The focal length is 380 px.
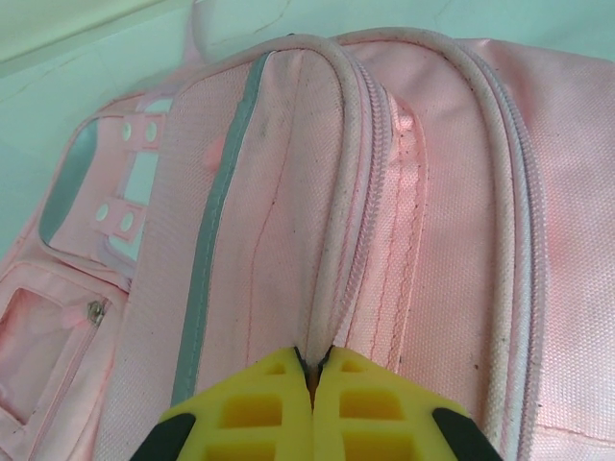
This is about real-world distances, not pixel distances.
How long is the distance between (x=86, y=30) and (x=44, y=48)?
0.159ft

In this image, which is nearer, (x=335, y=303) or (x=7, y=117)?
(x=335, y=303)

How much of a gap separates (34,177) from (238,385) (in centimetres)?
40.7

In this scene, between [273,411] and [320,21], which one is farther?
[320,21]

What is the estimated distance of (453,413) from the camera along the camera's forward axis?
62mm

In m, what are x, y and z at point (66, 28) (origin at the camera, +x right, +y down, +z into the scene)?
(-0.270, -0.226, 0.418)

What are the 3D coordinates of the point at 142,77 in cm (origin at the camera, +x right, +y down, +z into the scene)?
(-17.6, -16.3, 39.9)

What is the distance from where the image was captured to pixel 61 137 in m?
0.384

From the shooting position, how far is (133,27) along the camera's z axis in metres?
0.418

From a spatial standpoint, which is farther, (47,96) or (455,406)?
(47,96)

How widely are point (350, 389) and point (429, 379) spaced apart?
35mm

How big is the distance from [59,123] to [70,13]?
0.420ft

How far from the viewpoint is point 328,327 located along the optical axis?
0.084 metres

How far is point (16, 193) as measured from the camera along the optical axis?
1.216 ft

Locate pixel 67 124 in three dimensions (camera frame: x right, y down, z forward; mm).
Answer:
(-250, -110, 389)

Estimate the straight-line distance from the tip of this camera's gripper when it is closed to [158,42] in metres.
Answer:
0.432

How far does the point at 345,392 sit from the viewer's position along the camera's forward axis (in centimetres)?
7.0

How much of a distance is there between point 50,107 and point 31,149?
50 millimetres

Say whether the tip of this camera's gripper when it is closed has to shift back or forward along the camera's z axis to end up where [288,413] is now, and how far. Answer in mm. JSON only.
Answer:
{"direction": "back", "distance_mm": 30}

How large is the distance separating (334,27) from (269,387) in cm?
41.8

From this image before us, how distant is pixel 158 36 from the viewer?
1.356ft

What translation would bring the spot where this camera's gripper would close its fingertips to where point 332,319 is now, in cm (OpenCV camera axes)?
(0.4, -1.5, -0.9)

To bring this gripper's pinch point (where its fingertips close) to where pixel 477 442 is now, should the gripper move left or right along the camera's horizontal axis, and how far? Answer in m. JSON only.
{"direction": "right", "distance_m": 0.023}

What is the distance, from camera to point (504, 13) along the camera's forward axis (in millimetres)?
400

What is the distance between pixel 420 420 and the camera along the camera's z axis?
2.37 inches
